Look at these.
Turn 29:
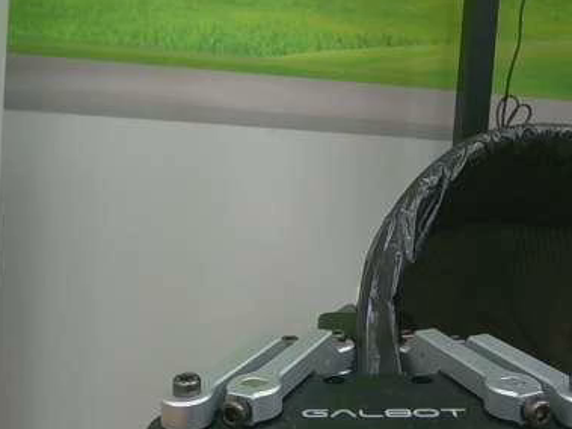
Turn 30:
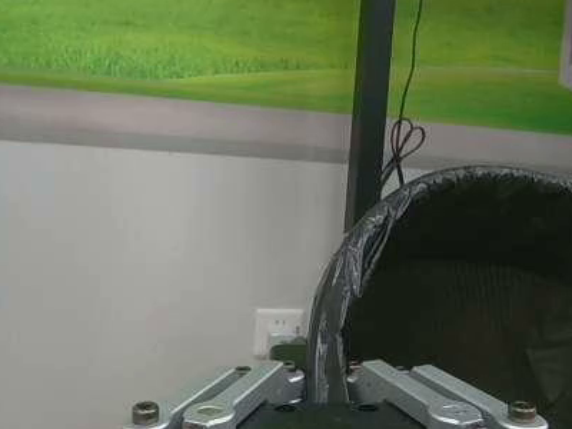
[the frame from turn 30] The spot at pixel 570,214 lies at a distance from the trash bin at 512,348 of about eight centimetres.
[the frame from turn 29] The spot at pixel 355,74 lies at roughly ninety-eight centimetres from the camera.
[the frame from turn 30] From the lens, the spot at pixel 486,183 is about twenty-six centimetres away.
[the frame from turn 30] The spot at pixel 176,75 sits ninety-two centimetres from the camera.
